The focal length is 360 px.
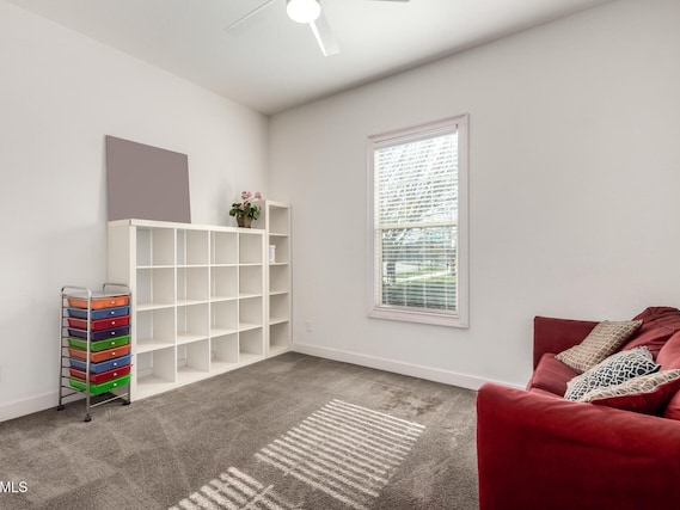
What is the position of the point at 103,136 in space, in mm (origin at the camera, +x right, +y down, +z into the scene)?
(-2003, -1000, 2935)

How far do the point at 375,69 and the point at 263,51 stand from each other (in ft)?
3.49

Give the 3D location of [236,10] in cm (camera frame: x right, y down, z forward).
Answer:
(-75, -176, 253)

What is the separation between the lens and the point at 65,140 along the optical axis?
2.69 metres

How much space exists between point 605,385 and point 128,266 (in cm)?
306

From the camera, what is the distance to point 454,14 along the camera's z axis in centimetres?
266

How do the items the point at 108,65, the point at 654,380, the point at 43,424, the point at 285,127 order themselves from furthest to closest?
the point at 285,127 > the point at 108,65 > the point at 43,424 > the point at 654,380

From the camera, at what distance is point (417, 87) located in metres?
3.39

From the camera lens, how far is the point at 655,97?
8.07 feet

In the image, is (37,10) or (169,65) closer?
(37,10)

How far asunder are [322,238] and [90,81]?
8.25 ft

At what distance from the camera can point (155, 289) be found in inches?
127

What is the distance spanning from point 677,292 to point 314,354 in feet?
10.2

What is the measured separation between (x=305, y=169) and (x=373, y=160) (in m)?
0.89

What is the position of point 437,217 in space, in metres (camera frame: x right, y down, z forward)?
(0.90, -0.34, 3.35)

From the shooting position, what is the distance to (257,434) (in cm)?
225

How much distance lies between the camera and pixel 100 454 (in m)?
1.98

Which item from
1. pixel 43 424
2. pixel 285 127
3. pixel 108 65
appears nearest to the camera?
pixel 43 424

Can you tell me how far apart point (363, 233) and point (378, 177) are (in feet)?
1.95

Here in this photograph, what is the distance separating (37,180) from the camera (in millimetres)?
2547

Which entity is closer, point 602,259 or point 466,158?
point 602,259

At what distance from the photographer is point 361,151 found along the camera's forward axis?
3.75 meters
